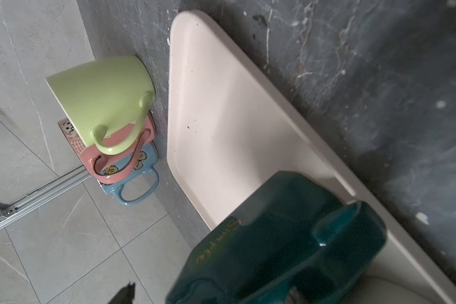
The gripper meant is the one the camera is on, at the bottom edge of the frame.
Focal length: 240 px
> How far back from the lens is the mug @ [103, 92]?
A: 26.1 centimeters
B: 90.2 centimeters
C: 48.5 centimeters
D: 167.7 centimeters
A: 26.1 centimeters
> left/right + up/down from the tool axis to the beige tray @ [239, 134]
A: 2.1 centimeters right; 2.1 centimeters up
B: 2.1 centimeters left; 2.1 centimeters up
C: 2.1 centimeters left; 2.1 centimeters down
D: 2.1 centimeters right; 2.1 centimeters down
A: 2.1 centimeters right; 2.1 centimeters up
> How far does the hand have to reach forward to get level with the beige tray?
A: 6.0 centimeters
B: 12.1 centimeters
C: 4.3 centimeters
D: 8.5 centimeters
B: 12.1 centimeters
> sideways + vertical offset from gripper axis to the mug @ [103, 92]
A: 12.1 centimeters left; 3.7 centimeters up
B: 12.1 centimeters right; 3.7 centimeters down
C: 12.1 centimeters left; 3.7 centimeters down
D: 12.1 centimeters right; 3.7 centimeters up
A: 12.1 centimeters left; 3.7 centimeters up
